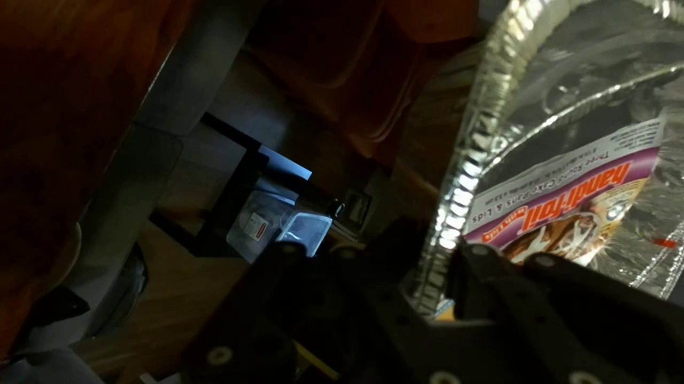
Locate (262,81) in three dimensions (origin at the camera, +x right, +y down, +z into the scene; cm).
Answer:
(-42.1, -57.6, 201.9)

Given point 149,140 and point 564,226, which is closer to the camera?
point 564,226

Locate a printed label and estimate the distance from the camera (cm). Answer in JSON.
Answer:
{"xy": [566, 200], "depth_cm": 22.5}

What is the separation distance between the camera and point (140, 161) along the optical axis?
1.19 meters

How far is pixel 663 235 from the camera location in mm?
264

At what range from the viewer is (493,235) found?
0.698 ft

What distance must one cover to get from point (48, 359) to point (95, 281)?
0.28m

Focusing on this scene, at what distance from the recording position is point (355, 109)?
202.1 centimetres

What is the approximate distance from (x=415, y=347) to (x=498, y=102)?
74mm

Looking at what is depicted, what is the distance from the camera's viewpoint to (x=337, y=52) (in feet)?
4.86

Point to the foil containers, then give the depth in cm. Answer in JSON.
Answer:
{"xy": [464, 183], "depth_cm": 11.8}

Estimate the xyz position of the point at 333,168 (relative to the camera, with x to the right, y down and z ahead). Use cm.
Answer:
(-9.3, -20.4, 323.9)

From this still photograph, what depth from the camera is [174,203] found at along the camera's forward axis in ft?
6.26

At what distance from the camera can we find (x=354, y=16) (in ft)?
4.86

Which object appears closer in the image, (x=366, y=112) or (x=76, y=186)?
(x=76, y=186)

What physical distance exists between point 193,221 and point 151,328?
0.71m

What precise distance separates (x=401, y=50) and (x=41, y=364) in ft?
6.29

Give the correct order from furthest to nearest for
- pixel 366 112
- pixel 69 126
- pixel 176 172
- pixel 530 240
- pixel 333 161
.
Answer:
pixel 333 161 → pixel 366 112 → pixel 176 172 → pixel 69 126 → pixel 530 240

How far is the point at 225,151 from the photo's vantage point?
2032mm
